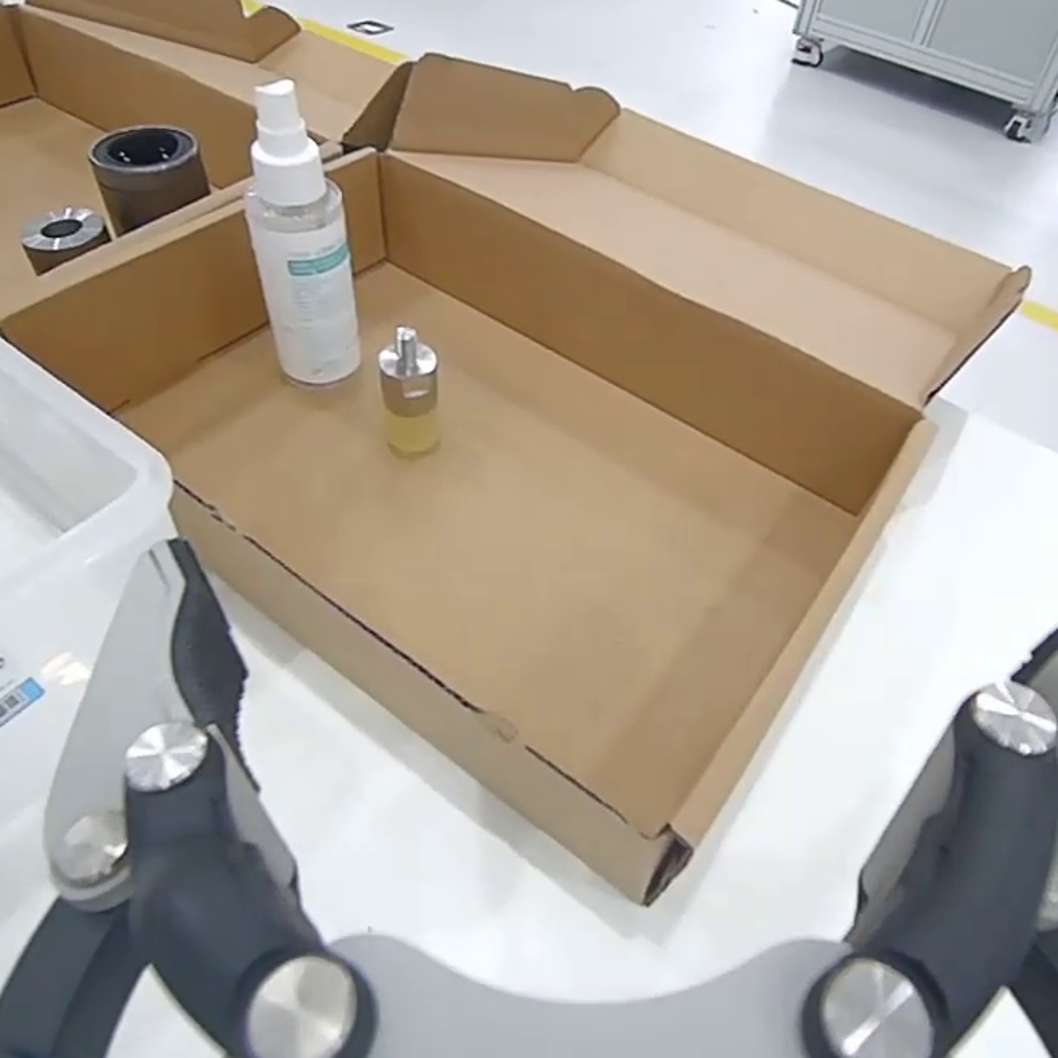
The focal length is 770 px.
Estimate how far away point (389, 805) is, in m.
0.256
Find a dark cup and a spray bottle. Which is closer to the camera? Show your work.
Dark cup: at (145, 175), depth ~ 36.8 cm
Spray bottle: at (301, 254), depth ~ 32.3 cm
Comparison: 32.3 < 36.8
Closer to the camera: spray bottle
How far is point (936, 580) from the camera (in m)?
0.353
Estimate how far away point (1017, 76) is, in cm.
225.9
